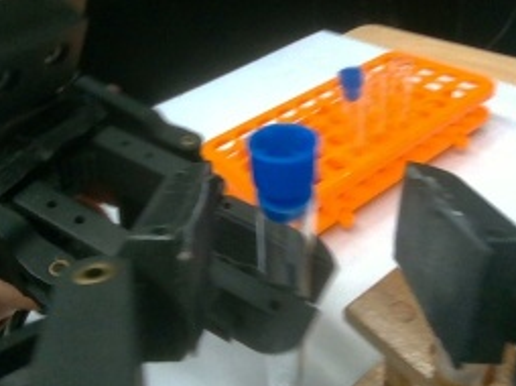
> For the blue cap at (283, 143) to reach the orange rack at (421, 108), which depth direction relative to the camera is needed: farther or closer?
Farther.
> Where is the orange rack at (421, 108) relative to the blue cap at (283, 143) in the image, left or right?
Right.
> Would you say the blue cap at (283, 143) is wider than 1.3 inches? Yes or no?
No.
